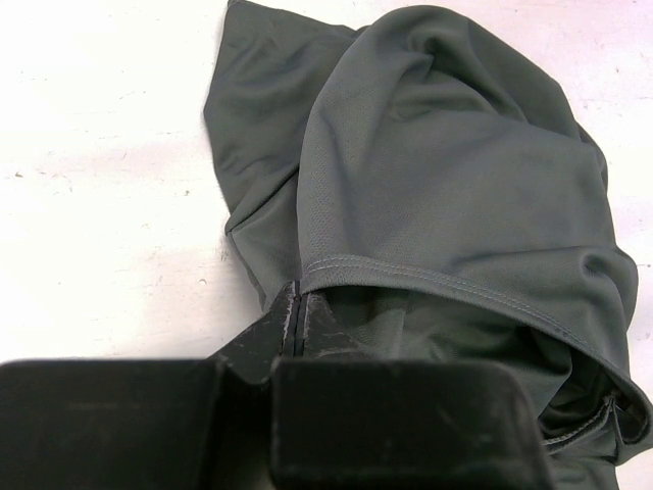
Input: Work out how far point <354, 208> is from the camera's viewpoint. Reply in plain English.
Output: Point <354, 208> has a depth from the camera of 0.213 metres.
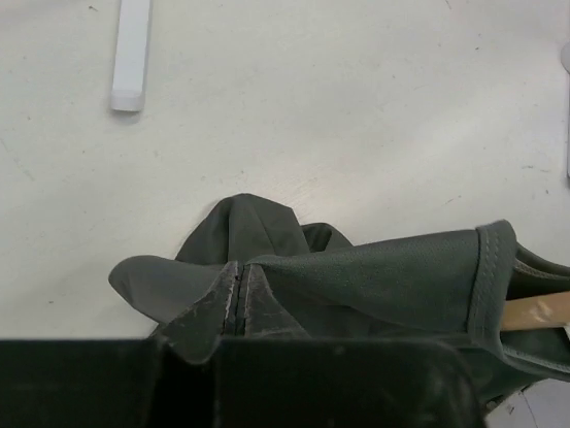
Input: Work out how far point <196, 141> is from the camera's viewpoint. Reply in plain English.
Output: Point <196, 141> has a depth from the camera of 0.417 metres.
